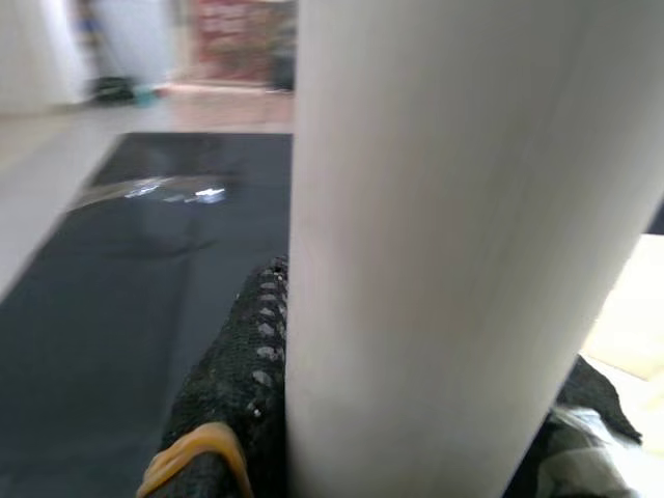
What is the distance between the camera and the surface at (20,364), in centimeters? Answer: Relative to the camera, the surface at (20,364) sits at a depth of 27.5 cm.
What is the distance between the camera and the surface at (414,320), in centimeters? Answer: Relative to the camera, the surface at (414,320) sits at a depth of 5.5 cm.
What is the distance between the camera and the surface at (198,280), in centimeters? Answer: Relative to the camera, the surface at (198,280) sits at a depth of 35.6 cm.
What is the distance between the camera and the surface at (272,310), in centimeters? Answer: Relative to the camera, the surface at (272,310) sits at a depth of 7.0 cm.
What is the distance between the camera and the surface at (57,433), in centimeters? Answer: Relative to the camera, the surface at (57,433) sits at a depth of 23.9 cm.
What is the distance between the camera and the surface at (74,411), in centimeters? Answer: Relative to the camera, the surface at (74,411) sits at a depth of 25.0 cm.
